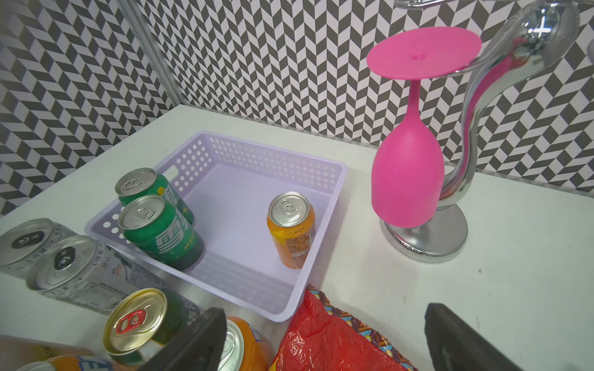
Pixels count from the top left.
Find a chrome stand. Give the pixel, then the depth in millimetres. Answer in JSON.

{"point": [424, 237], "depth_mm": 342}

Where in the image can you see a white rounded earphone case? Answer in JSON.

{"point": null}

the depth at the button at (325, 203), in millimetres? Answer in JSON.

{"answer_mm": null}

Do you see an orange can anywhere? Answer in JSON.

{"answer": true}

